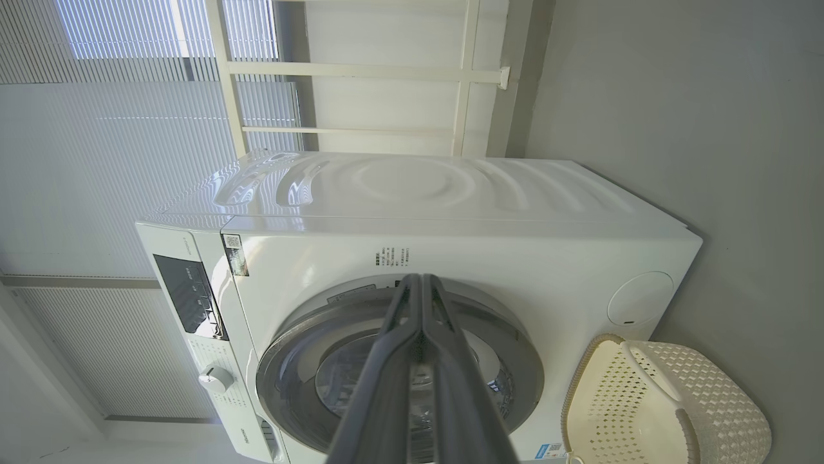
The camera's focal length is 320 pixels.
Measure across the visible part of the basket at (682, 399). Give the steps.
Real size ≈ 24.7 cm
Opposite edges: (566, 399), (750, 399)
Size in pixels = 750 - 566 = 184 px
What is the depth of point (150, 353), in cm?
160.2
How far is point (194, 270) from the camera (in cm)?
42.3
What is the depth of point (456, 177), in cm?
57.9
